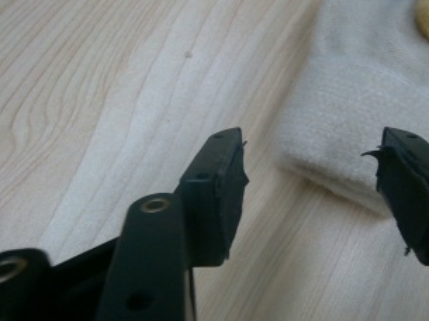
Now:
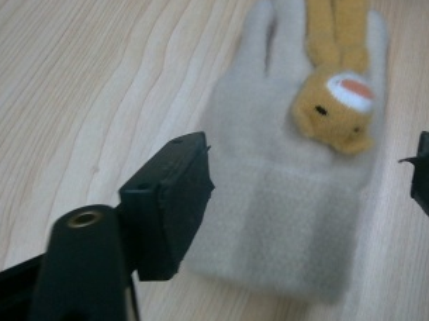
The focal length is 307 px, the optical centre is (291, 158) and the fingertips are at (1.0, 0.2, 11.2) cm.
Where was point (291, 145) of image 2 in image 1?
[406, 50]
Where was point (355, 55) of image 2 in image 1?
out of view
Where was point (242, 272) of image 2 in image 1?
[336, 162]
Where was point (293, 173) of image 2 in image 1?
[401, 81]
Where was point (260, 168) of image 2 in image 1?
[369, 69]
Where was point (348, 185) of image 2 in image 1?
out of view
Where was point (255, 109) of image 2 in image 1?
[374, 9]
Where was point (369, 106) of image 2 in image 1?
out of view
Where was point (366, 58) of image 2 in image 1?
out of view
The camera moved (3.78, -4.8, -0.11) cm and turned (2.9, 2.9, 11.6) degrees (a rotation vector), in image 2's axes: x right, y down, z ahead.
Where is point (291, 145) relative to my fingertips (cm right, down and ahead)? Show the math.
Same point in image 1: (406, 50)
Lens distortion: small
Without the rotation = (406, 50) rotated by (-2.9, -2.9, -11.6) degrees = (365, 50)
Disparity in y = 50 − 145 = -95 px
Pixels from centre = 50 − 158 = -108 px
Depth = (focal length × move down − pixels from centre × move ahead) ÷ disparity = (307 × (-4.8) − (-108) × (-0.11)) ÷ (-95) = (-1473.6 − 11.88) ÷ (-95) = -1485.48 ÷ (-95) = 15.6 cm
Right of the camera = (x − centre x) × depth ÷ focal length = (291 − 291) × 15.6 ÷ 307 = 0.0 cm
Down from the camera = (y − centre y) × depth ÷ focal length = (145 − 158) × 15.6 ÷ 307 = -0.7 cm
From the fingertips = (right, down, depth) − fingertips = (0.0, -0.7, 15.6) − (1.0, 0.2, 11.2) = (-1.0, -0.9, 4.4) cm
Would closing now pinch that exact spot? no
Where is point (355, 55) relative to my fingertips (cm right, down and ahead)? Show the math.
Same point in image 1: out of view, so can't triangulate
Estimated depth ≈ 16.6 cm
Right of the camera = (x − centre x) × depth ÷ focal length = (355 − 291) × 16.6 ÷ 307 = 3.5 cm
Down from the camera = (y − centre y) × depth ÷ focal length = (55 − 158) × 16.6 ÷ 307 = -5.6 cm
From the fingertips = (right, down, depth) − fingertips = (3.5, -5.6, 16.6) − (1.0, 0.2, 11.2) = (2.5, -5.8, 5.4) cm
Would closing now pinch that exact spot? no
